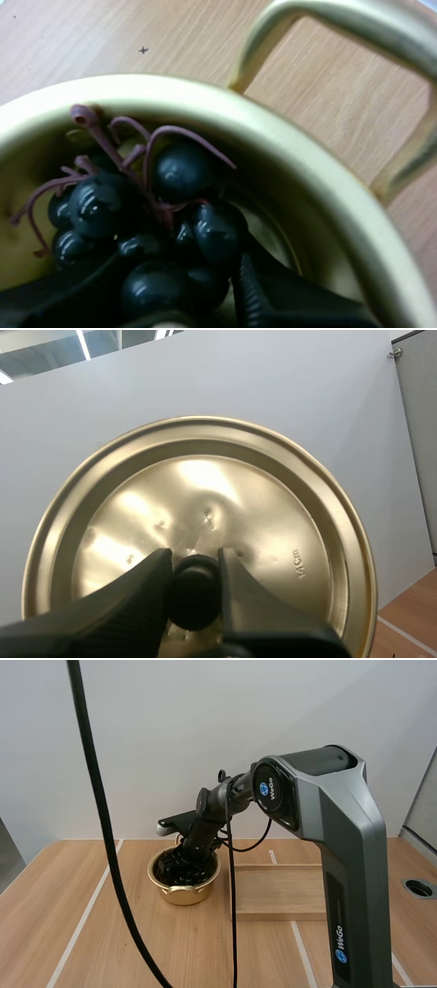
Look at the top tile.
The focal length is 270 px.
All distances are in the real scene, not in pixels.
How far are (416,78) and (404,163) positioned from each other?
0.044 metres

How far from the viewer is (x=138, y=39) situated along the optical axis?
0.498 feet

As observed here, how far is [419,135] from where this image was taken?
129mm

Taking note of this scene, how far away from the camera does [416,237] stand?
12.4 cm

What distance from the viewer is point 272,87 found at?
140 mm

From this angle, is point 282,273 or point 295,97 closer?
point 282,273

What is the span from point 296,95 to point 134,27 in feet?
0.330

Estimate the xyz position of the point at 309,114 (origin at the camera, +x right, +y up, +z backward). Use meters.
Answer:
(0.046, 0.027, -0.137)

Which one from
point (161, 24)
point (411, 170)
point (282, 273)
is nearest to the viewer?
point (282, 273)

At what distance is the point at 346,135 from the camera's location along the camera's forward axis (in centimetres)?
13.3

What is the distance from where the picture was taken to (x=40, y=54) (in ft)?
0.515

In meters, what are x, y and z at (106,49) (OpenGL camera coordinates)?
(-0.066, 0.068, -0.153)

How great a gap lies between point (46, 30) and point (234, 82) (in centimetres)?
12.0

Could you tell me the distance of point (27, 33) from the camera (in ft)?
0.524

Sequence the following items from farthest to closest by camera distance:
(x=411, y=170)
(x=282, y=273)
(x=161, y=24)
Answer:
(x=161, y=24), (x=411, y=170), (x=282, y=273)

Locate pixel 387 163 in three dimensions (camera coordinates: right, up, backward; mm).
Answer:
(82, 2, -130)

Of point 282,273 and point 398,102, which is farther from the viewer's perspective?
point 398,102

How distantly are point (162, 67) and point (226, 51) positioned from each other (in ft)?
0.122

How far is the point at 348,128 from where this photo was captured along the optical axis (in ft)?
0.438

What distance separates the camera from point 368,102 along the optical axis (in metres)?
0.134

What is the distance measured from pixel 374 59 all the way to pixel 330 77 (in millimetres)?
25

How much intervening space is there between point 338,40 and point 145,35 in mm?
107
